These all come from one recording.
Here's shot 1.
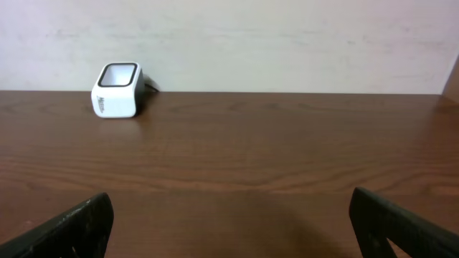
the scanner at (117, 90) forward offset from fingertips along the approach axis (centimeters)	37
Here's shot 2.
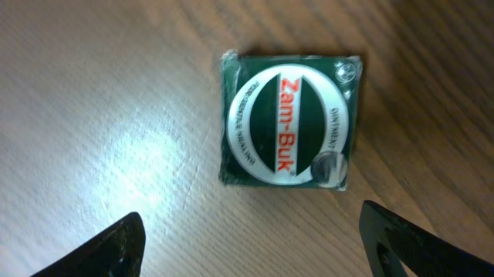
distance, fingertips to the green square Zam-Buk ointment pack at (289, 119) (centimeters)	6
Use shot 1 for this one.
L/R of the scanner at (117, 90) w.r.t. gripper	left
